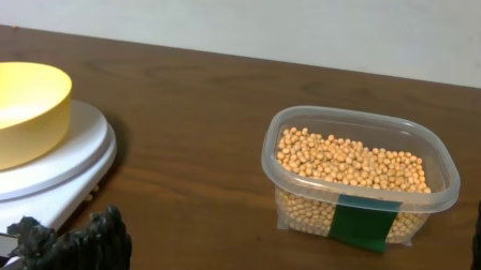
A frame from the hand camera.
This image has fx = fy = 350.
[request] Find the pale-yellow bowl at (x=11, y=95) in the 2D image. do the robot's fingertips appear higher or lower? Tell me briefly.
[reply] The robot's fingertips are lower in the 2D image.
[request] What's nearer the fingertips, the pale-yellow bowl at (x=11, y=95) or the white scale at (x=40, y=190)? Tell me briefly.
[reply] The closer one is the white scale.
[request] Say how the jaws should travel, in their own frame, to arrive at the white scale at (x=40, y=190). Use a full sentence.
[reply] It's 19.9 cm left, 9.4 cm down and 14.9 cm forward in the gripper's frame.
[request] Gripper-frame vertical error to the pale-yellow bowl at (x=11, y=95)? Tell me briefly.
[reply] Move 4.5 cm down.
